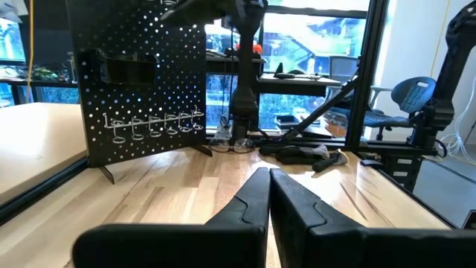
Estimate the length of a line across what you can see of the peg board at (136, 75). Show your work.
Real size ≈ 28.5 cm
Edges: (78, 84), (204, 66)
Size in the image = √((204 − 78)² + (84 − 66)²) = 127 px
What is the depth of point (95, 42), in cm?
46.2
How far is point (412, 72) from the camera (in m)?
2.836
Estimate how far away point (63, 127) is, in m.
0.876
